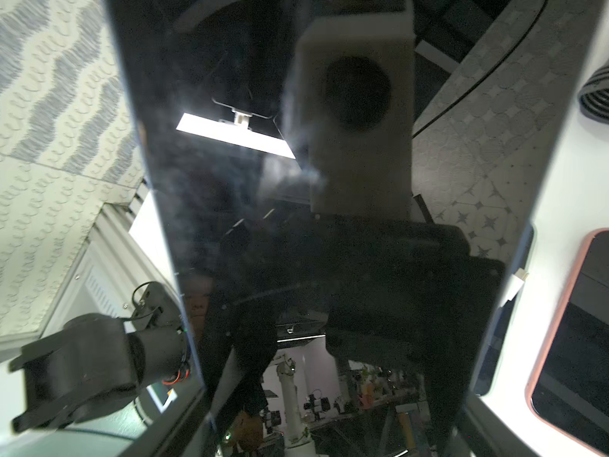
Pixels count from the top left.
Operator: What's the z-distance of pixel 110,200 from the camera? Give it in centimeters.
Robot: 52.6
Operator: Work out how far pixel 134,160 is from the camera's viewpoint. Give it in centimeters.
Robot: 51.9
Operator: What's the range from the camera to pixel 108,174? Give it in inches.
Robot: 19.6
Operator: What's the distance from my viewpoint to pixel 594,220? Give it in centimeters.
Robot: 19.4
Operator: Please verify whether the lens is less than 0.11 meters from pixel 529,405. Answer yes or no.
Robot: No
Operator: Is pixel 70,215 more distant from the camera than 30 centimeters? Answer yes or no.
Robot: Yes
